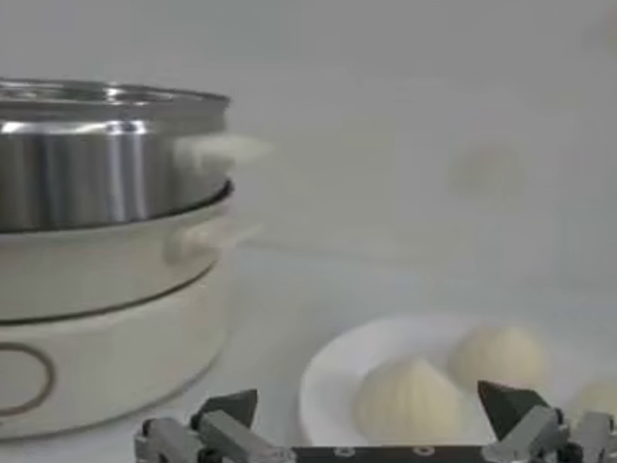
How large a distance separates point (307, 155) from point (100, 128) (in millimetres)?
440

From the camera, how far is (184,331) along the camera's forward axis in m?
0.414

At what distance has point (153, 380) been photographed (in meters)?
0.396

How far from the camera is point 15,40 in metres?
0.818

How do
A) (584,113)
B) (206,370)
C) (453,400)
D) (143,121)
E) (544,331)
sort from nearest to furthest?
(143,121) < (453,400) < (206,370) < (544,331) < (584,113)

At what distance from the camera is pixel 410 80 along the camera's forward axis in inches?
27.41

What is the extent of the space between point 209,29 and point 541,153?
45.7 cm

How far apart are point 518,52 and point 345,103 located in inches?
8.64

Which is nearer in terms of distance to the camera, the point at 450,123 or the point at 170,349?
the point at 170,349

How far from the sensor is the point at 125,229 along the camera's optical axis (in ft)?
1.140

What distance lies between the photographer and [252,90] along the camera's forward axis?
75.1 cm

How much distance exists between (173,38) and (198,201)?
0.443 metres

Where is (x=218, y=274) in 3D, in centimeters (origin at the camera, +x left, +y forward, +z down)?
(7.4, 45.9, 3.6)

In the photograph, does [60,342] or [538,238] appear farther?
[538,238]

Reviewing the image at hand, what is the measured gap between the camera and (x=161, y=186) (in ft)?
1.202

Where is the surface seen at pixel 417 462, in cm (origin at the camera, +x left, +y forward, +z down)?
(-3.2, 15.3, 6.7)

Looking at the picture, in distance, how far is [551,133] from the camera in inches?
26.26

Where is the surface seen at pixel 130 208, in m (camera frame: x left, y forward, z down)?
(0.110, 0.351, -0.014)

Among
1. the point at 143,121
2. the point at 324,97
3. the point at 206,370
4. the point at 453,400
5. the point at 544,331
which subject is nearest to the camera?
the point at 143,121

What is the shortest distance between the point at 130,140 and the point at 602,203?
58.2cm

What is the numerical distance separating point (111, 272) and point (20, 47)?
0.611 m

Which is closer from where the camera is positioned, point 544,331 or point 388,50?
point 544,331

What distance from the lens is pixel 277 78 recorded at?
74.0 cm
